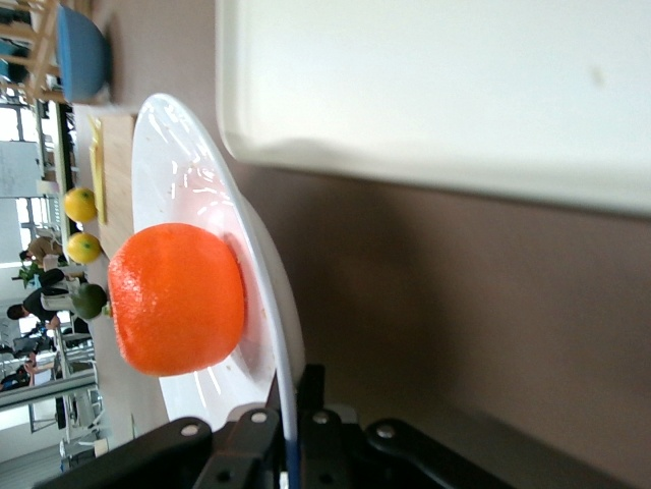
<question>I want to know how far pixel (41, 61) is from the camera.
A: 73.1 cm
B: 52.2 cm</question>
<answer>A</answer>
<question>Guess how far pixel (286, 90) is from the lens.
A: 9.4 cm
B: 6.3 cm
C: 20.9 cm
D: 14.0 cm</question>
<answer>C</answer>
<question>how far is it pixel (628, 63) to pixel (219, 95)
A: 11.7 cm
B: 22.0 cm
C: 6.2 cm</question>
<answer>B</answer>
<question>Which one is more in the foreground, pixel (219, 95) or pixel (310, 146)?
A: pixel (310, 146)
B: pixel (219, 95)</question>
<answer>A</answer>
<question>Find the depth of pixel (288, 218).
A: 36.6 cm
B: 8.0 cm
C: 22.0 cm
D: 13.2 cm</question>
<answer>C</answer>
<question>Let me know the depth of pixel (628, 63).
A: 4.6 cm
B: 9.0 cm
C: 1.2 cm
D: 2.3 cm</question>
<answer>B</answer>
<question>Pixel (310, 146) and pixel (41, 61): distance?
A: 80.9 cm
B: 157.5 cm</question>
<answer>A</answer>
